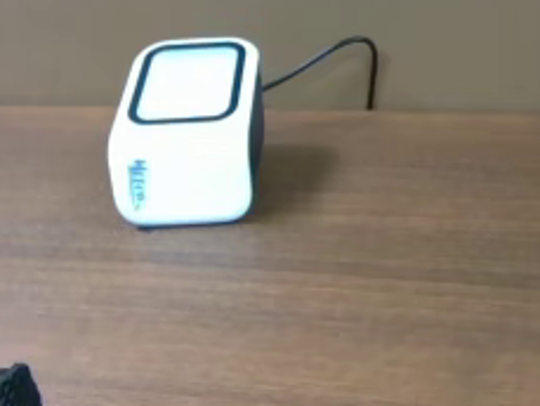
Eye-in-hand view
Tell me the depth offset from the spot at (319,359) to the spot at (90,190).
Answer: 19.0 cm
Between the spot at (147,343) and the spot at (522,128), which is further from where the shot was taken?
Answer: the spot at (522,128)
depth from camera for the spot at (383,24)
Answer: 59.9 cm
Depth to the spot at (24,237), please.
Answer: 53.0 cm
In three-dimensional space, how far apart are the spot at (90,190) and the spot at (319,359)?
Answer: 25.7 cm
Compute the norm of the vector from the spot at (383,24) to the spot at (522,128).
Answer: 13.8 cm
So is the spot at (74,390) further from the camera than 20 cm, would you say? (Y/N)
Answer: Y
